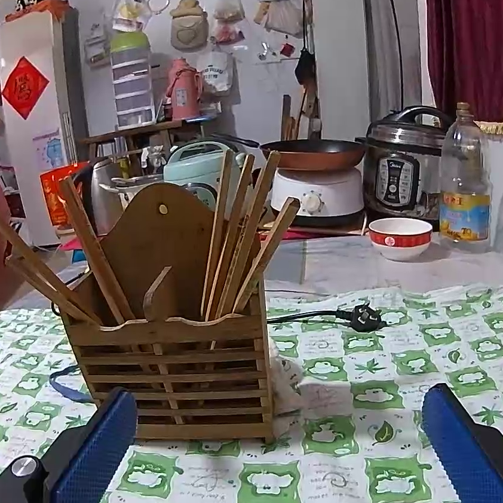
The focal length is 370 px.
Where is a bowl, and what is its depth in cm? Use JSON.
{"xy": [397, 238], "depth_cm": 61.1}
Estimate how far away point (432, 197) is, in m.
0.775
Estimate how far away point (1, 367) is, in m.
0.373
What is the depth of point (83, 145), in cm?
214.7
